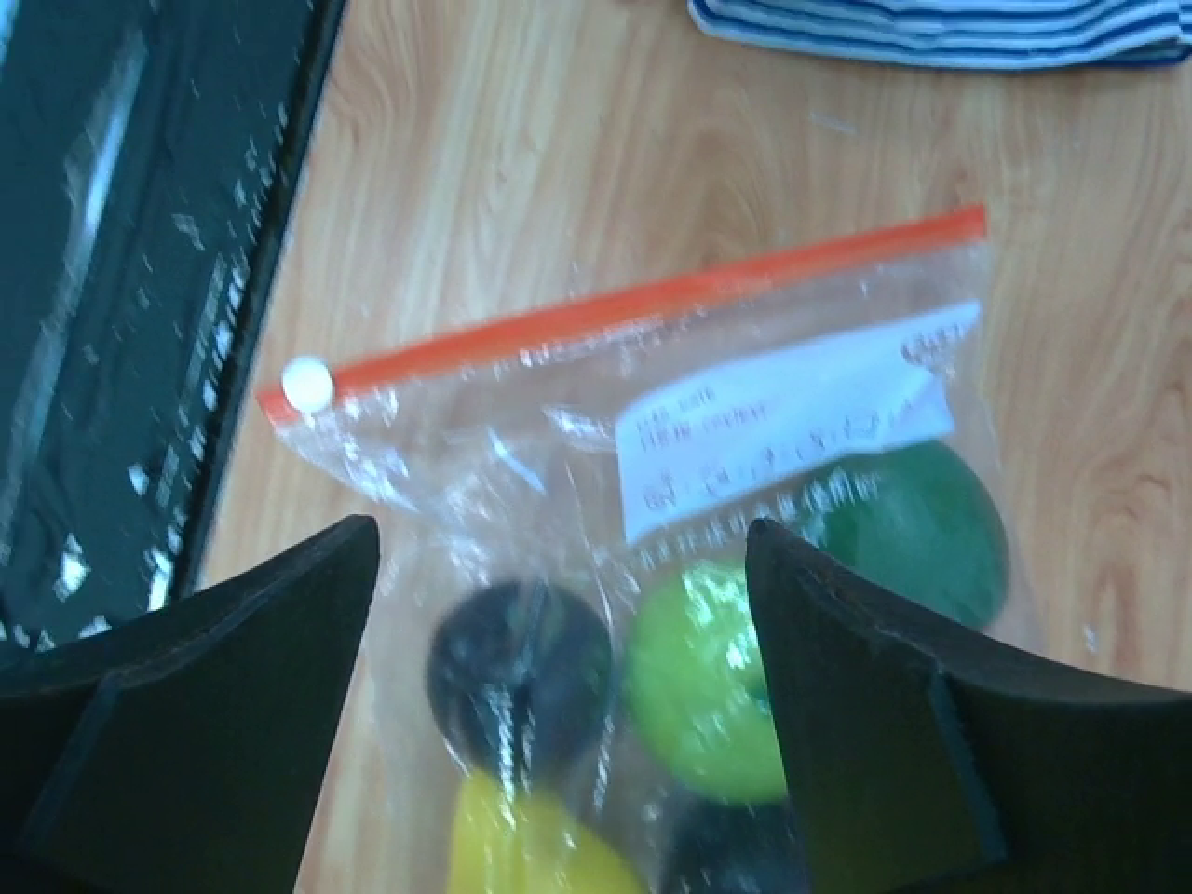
1. Could you estimate how far the dark green fruit seen at (x=518, y=665) is from the camera?
A: 60 centimetres
B: 37 centimetres
C: 23 centimetres
D: 98 centimetres
C
2. 8.7 centimetres: is the dark green fruit seen at (x=518, y=665) wider than that?
A: Yes
B: No
B
